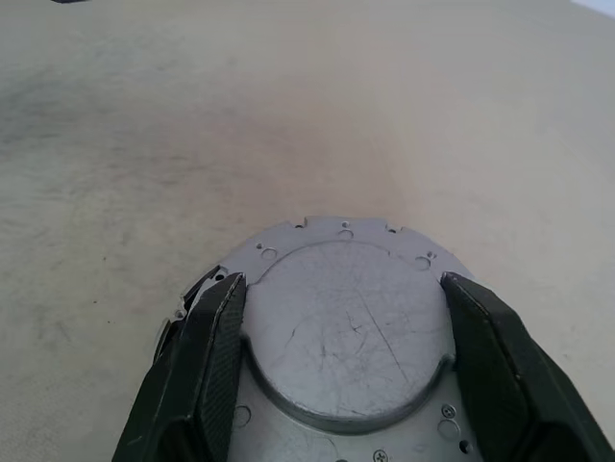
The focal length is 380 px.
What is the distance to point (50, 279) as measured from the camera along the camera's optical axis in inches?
5.59

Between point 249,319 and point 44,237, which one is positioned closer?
point 249,319

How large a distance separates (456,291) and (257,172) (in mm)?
127

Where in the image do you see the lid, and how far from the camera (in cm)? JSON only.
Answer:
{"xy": [341, 322], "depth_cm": 9.5}

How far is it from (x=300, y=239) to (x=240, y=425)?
0.056 metres

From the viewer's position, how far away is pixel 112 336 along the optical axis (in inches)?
5.00

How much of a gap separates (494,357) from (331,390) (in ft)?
0.113

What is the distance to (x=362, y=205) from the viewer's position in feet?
0.601

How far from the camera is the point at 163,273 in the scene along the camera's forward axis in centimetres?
14.8

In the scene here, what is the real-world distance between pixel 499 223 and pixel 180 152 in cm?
16.7

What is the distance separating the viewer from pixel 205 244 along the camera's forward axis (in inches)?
6.29

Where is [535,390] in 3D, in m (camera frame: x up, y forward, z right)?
(-0.028, 0.063, 0.039)

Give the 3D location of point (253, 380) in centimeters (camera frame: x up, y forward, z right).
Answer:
(-3.7, 9.0, -1.2)

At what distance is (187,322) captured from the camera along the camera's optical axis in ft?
0.260

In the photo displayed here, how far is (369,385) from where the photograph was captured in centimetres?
8.4

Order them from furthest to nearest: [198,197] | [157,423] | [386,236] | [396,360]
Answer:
1. [198,197]
2. [386,236]
3. [396,360]
4. [157,423]

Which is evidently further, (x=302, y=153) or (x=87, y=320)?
(x=302, y=153)

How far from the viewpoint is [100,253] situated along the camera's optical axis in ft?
0.501
